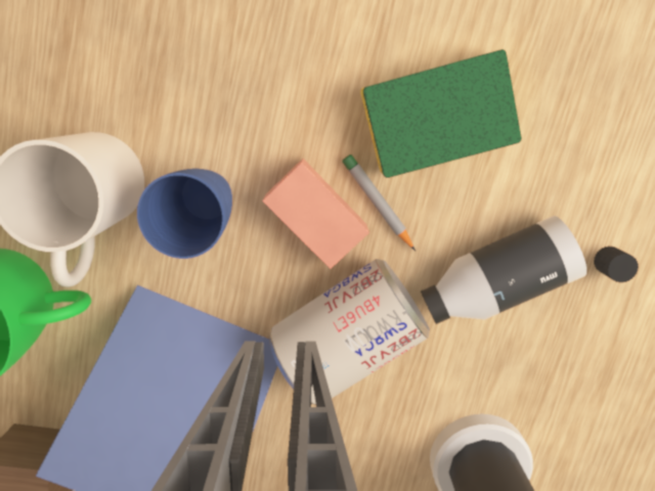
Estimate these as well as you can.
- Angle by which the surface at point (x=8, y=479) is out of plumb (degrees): 90
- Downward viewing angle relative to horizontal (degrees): 76
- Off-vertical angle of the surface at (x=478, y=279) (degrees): 58
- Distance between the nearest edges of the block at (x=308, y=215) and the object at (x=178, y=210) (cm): 2.3
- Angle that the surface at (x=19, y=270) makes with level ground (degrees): 84
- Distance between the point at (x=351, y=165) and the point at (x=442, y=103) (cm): 8.4
